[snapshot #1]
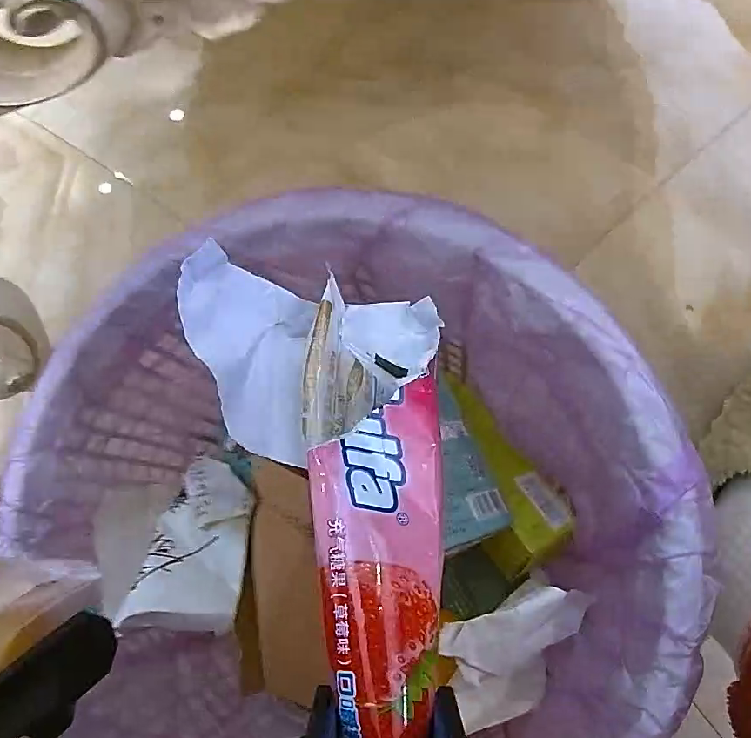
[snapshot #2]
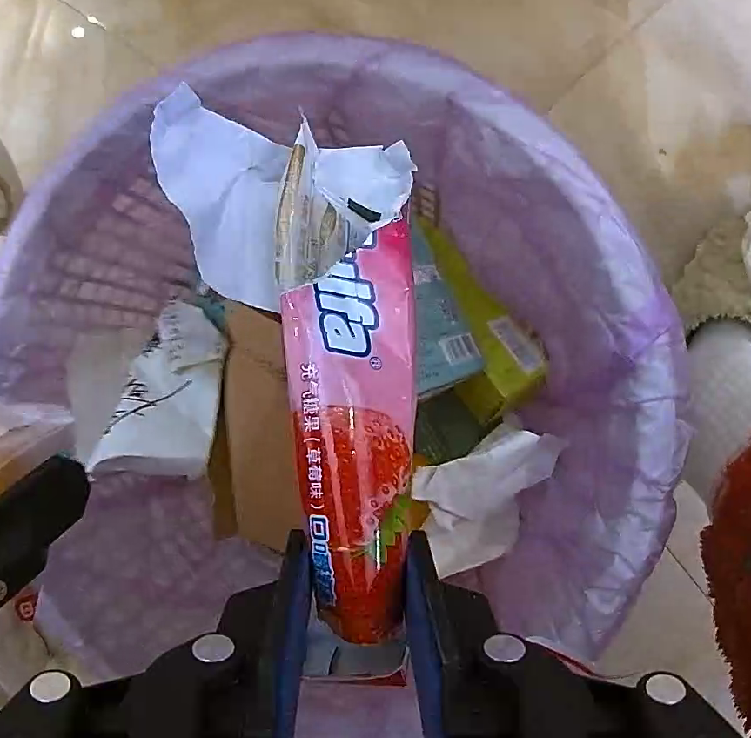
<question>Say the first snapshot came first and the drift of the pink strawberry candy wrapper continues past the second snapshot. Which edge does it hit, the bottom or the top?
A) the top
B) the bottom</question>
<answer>A) the top</answer>
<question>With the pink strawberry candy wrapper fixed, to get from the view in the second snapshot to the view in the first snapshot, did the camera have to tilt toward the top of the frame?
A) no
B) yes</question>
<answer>B) yes</answer>
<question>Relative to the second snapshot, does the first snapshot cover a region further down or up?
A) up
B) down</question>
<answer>A) up</answer>
